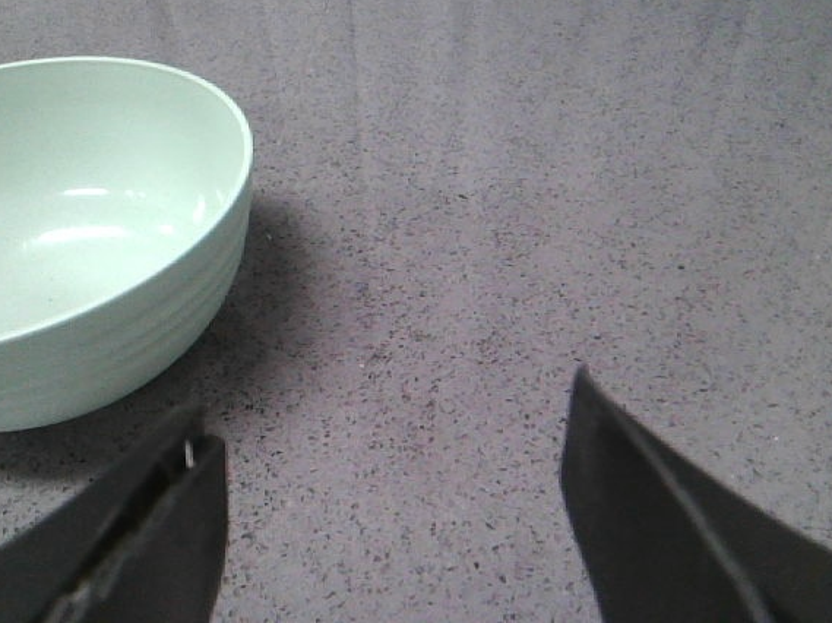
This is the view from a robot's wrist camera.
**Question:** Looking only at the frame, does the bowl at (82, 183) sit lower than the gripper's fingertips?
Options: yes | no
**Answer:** no

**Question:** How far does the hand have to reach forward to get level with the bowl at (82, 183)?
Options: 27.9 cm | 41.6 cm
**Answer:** 27.9 cm

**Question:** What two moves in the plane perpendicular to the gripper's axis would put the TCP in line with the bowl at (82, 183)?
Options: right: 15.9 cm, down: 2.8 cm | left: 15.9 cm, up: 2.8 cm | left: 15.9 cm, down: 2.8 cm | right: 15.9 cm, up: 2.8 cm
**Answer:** left: 15.9 cm, down: 2.8 cm

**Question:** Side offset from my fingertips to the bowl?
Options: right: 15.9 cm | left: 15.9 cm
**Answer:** left: 15.9 cm

